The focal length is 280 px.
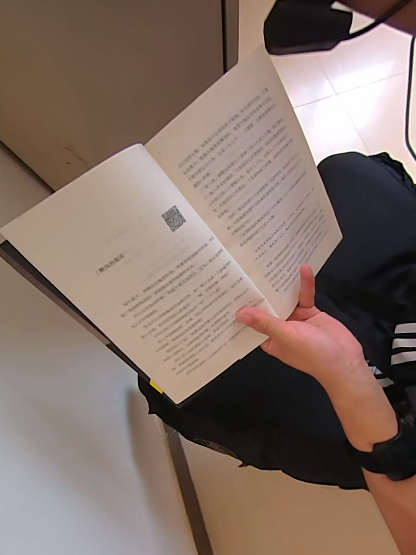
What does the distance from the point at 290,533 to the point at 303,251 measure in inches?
28.96

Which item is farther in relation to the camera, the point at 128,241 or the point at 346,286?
the point at 346,286

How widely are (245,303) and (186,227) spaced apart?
9.3 cm

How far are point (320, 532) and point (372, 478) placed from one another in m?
0.58

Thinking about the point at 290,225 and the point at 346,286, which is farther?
the point at 346,286

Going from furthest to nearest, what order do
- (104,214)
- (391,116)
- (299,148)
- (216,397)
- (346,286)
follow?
(391,116) > (346,286) > (216,397) > (299,148) > (104,214)

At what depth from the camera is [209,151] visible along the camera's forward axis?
243 mm

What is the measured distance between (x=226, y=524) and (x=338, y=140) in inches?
49.38

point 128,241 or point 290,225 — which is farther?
point 290,225

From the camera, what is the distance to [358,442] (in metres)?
0.26

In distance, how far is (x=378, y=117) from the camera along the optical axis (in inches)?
38.18

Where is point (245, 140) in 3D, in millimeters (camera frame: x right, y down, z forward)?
(32, -118, 246)

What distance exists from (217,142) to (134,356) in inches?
7.79

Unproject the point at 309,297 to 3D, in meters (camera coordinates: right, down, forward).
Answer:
(0.108, 0.021, 0.295)

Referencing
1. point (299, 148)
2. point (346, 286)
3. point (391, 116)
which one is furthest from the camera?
point (391, 116)

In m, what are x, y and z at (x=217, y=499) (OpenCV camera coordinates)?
(0.025, 0.545, 0.671)

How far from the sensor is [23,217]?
19.0cm

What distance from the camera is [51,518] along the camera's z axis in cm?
59.6

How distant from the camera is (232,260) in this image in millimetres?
256

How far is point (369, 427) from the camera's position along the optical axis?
0.826 ft

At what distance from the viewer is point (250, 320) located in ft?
0.87

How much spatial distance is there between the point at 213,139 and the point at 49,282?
6.78 inches

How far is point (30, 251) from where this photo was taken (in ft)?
0.65
